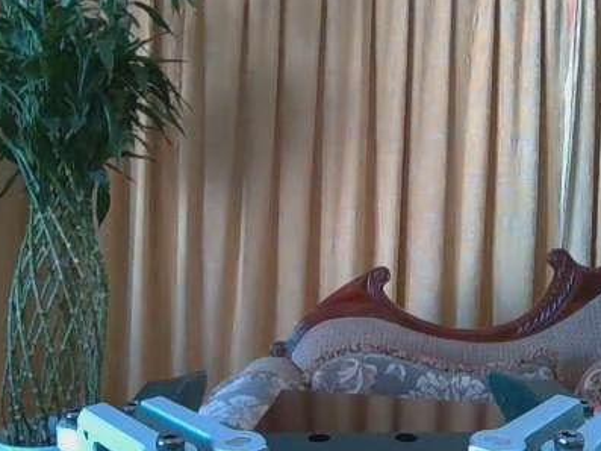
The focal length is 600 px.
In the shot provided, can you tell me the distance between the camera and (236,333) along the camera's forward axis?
2.548 meters

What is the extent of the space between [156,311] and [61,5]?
4.244 feet

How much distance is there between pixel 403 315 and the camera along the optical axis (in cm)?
187.9

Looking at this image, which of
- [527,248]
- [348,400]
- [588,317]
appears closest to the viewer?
[348,400]

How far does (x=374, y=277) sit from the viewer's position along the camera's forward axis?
6.283ft

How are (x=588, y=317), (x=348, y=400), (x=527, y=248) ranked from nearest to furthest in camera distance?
(x=348, y=400) < (x=588, y=317) < (x=527, y=248)

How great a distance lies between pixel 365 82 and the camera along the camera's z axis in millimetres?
2460

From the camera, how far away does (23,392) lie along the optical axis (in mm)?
1901

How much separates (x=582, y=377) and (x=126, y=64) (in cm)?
164.7

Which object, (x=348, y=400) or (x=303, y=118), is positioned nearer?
(x=348, y=400)

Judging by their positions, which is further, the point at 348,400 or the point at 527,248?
the point at 527,248

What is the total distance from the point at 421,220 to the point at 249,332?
2.837ft

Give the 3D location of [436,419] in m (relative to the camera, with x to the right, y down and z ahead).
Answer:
(0.157, 0.224, 0.674)

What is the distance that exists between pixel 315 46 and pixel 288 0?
0.223m

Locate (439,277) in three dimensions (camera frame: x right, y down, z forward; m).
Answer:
(0.563, 0.212, 2.384)

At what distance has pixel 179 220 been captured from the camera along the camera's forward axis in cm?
254.5

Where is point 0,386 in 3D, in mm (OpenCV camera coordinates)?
(-1307, 705, 2608)

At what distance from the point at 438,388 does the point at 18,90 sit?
1.487 metres

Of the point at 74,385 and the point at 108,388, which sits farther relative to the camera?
the point at 108,388

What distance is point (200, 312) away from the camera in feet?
8.330

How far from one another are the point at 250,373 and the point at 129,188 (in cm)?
122.4

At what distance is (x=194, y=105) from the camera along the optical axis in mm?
2553

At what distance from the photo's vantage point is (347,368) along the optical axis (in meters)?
1.628
